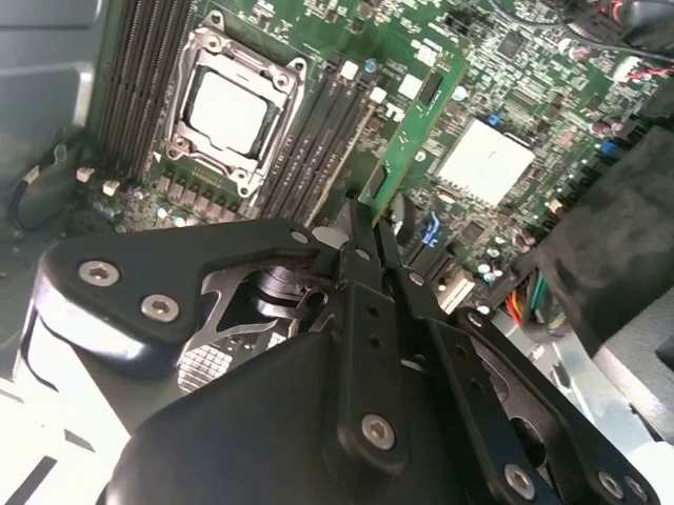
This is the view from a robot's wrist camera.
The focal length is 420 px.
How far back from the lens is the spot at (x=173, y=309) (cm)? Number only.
7.5
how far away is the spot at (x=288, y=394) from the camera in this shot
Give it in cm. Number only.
7.3
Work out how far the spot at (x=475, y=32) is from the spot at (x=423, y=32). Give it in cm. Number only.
2.9
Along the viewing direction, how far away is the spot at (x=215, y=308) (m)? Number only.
0.098
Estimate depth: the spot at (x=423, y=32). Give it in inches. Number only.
9.3
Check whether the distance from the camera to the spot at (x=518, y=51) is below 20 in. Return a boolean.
true
